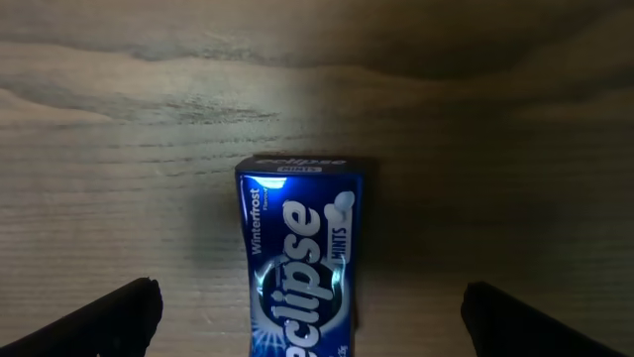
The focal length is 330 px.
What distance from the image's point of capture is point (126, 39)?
0.346 ft

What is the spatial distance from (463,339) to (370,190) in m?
0.08

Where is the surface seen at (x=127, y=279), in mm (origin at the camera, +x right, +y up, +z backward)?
(-74, -39, -127)

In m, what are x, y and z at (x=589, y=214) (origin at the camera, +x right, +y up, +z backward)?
(0.102, -0.012, -0.119)

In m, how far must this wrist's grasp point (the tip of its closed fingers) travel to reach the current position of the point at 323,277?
0.003

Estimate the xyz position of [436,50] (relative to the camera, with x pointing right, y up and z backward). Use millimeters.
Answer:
(40, 43, -106)

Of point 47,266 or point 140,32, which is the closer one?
point 140,32

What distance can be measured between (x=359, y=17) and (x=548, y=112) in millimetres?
72

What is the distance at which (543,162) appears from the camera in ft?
0.38

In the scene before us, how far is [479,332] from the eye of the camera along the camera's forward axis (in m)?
0.09

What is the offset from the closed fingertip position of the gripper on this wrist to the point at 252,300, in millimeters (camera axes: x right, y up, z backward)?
(-21, -8, -5)

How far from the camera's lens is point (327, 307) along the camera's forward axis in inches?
4.11

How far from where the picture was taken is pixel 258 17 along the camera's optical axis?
0.339 ft

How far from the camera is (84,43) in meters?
0.11

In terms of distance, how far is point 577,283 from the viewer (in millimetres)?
126

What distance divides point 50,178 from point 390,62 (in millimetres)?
128

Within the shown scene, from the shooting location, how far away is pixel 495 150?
114mm

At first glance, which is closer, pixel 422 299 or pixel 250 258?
pixel 250 258

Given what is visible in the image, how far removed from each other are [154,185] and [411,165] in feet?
0.31

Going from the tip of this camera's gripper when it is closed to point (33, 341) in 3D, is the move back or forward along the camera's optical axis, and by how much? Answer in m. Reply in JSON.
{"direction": "back", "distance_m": 0.041}

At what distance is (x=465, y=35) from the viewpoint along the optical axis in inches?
4.11

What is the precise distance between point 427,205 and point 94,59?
0.12m

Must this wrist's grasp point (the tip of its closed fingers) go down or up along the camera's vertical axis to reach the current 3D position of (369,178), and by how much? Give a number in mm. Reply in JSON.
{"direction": "up", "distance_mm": 31}

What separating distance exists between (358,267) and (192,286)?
0.215ft
